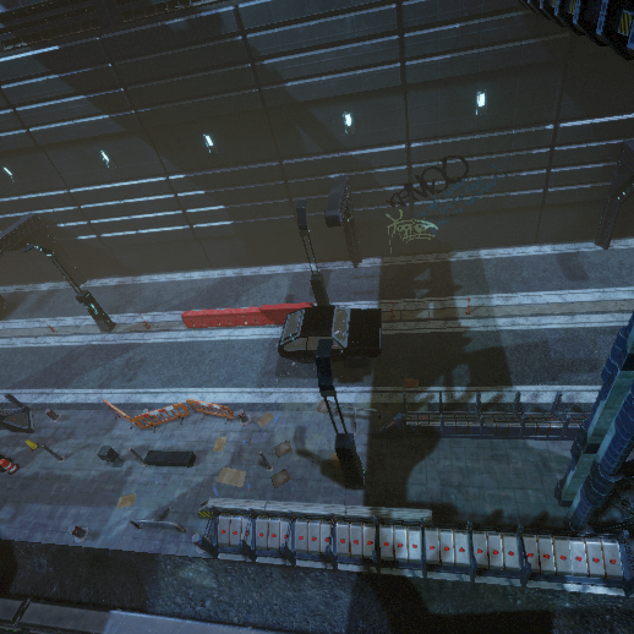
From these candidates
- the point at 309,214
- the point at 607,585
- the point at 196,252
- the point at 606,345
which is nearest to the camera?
the point at 607,585

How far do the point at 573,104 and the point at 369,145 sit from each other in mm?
8278

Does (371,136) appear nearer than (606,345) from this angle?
No

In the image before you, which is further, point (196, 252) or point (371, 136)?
point (196, 252)

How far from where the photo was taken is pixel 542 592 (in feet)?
32.0

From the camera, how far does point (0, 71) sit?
17619mm

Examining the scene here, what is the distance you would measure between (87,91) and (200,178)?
5.72m

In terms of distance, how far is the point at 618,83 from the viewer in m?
13.9

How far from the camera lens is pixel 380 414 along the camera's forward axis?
13.7m

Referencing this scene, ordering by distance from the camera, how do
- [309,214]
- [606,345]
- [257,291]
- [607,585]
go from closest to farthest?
[607,585] < [606,345] < [309,214] < [257,291]

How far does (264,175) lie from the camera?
62.0 ft

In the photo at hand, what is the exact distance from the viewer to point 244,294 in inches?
842

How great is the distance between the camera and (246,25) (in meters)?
14.7

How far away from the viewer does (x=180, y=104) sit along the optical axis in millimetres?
17230

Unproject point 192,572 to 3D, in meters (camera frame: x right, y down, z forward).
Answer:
(-3.70, 7.67, 12.42)

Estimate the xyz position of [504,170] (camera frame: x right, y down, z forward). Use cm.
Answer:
(839, -654, 1671)

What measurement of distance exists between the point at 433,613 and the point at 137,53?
22.1m

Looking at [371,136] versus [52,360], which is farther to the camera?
[52,360]

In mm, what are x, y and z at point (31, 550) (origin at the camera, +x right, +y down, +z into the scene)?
(-9461, 7723, 13981)

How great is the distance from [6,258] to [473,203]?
2861 cm

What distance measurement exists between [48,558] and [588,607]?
633 inches

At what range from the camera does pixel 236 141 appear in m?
18.2

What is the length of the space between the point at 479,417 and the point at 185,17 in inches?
710
